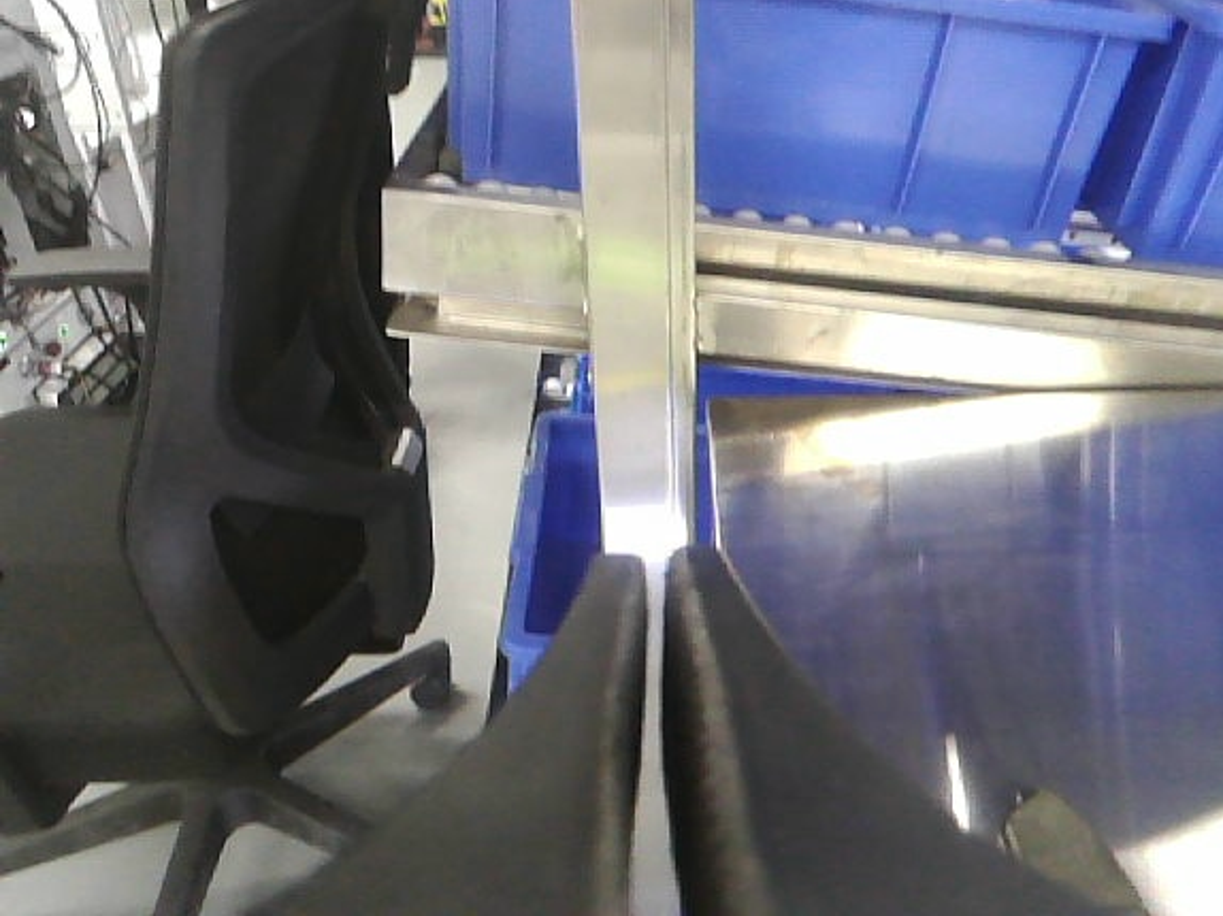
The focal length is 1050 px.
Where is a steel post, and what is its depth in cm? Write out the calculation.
Position in the image: (636, 214)
Endpoints: (585, 245), (693, 243)
Size in the image = √((693 - 585)² + (245 - 243)²) = 108 px
Actual size ≈ 6.2 cm
Distance = focal length × actual size / size in the image = 1050 × 6.2 / 108 = 60.3 cm
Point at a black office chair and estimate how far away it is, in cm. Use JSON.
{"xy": [254, 382], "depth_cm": 82.0}
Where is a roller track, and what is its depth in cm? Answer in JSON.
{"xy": [895, 267], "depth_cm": 66.7}
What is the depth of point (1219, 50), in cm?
64.3
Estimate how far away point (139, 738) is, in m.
0.82
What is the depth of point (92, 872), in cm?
116.8
